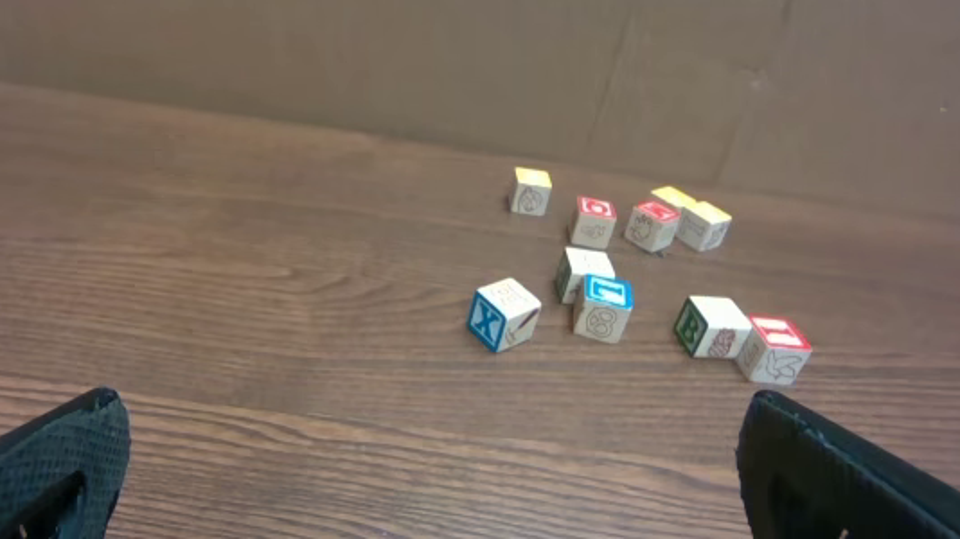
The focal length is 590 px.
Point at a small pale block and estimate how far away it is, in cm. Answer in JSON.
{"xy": [604, 304], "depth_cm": 36.8}
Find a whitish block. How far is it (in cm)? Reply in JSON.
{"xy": [712, 326], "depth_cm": 36.6}
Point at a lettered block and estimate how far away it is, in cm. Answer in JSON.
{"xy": [504, 304], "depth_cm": 35.2}
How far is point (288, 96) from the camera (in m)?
0.621
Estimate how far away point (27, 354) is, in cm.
30.5
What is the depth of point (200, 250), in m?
0.404
